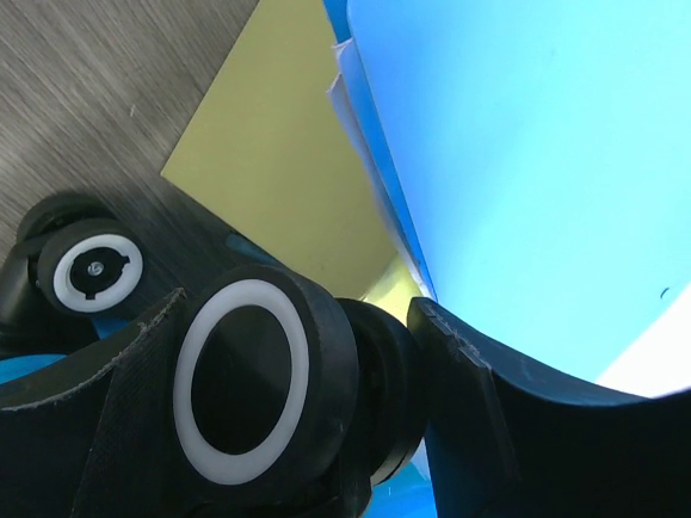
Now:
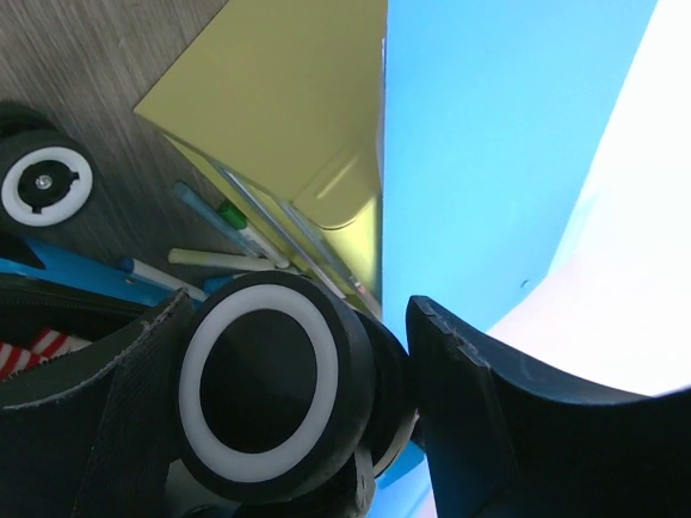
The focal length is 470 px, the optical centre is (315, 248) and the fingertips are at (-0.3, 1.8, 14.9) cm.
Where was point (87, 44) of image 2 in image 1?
[97, 122]
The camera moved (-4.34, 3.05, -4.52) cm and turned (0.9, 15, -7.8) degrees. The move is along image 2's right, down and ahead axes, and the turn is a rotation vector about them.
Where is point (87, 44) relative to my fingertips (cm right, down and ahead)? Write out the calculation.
Same point in image 1: (97, 122)
Lens distortion: small
Corrected for the turn = (97, 122) rotated by (-0.9, -15, 7.8) degrees = (-52, 66)
Shift in x = -52 - 87 = -139 px
Pixels from centre = -52 - 315 = -367 px
Depth = (focal length * move right - pixels from centre * move ahead) / shift = (470 * (-4.34) - (-367) * (-4.52)) / (-139) = (-2039.8 - 1658.84) / (-139) = -3698.64 / (-139) = 26.6 cm
Right of the camera ~ -13.0 cm
Down from the camera ~ -11.7 cm
Offset = (right, down, depth) - fingertips = (-13.0, -11.7, 26.6) - (-0.3, 1.8, 14.9) = (-12.7, -13.5, 11.7) cm
If I closed now, would that point be between the fingertips? no
